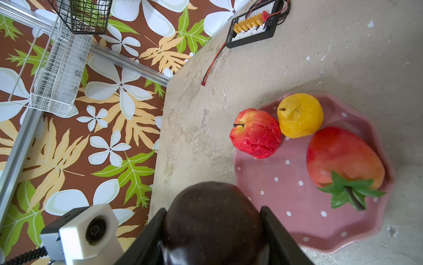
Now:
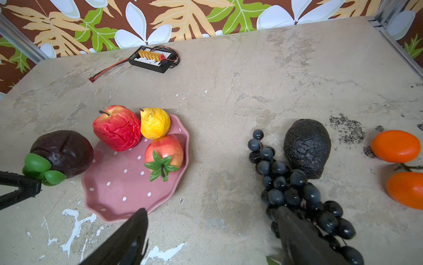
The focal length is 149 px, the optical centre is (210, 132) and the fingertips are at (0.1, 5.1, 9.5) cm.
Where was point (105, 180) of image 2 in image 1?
[257, 190]
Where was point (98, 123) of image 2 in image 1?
[236, 137]
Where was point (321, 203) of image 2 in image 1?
out of view
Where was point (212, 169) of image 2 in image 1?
out of view
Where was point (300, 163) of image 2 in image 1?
out of view
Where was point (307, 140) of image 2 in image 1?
out of view
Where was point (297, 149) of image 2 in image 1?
out of view
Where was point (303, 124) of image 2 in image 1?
out of view
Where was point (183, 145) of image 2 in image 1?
[372, 144]
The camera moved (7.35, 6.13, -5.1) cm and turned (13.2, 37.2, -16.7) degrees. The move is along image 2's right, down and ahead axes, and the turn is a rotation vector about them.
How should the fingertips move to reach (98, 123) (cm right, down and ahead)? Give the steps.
Same point in image 1: (236, 137)
Lens distortion: small
Without the rotation = (236, 137) rotated by (-13.2, -37.2, 16.7) degrees = (124, 168)
Parallax in y = 168 - 123 = 45 px
Pixels from centre = 168 - 132 = 36 px
Depth = (focal length * move down - pixels from centre * move ahead) / parallax = (149 * 6.13 - 36 * (-5.1)) / 45 = (913.37 - (-183.6)) / 45 = 1096.97 / 45 = 24.4 cm
Right of the camera ~ -18.5 cm
Down from the camera ~ -1.4 cm
Offset = (right, down, depth) - fingertips = (-18.5, -1.4, 24.4) - (0.1, 5.1, 9.5) = (-18.6, -6.5, 14.9) cm
Is that point where the fingertips would close? no
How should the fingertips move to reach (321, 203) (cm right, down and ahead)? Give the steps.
Same point in image 1: out of view, so can't triangulate
Estimated depth ~ 16.6 cm
Right of the camera ~ 12.4 cm
Down from the camera ~ 7.4 cm
Offset = (right, down, depth) - fingertips = (12.4, 7.4, 16.6) - (0.1, 5.1, 9.5) = (12.3, 2.3, 7.1) cm
Is that point where the fingertips would close? no
